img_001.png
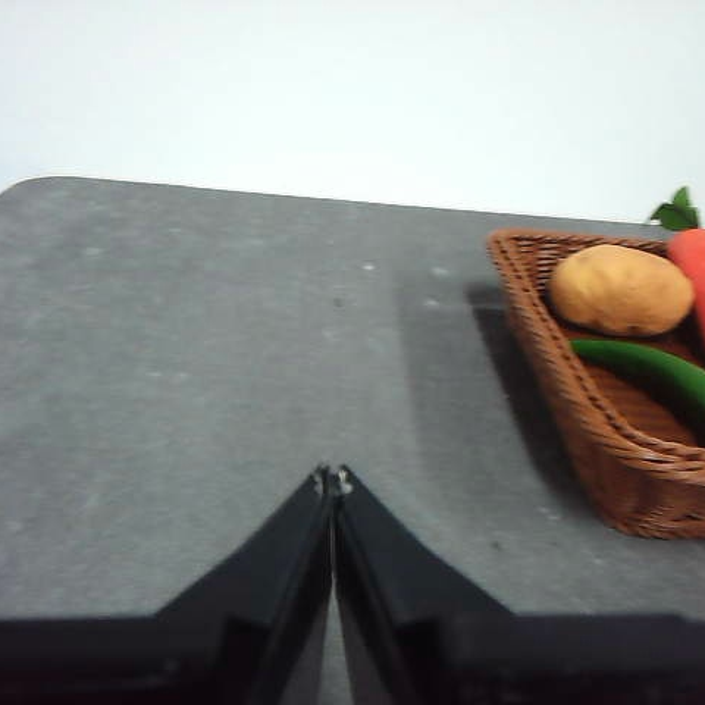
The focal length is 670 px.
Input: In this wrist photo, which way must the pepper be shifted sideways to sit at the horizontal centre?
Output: Left
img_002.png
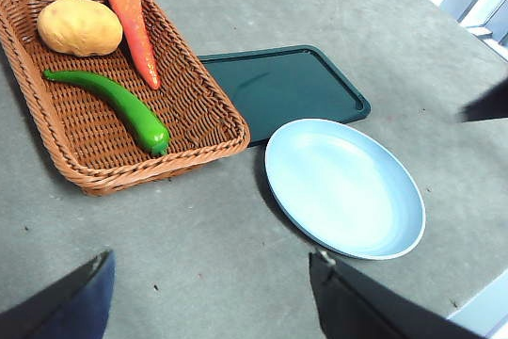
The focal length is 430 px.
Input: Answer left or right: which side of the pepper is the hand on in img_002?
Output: Right
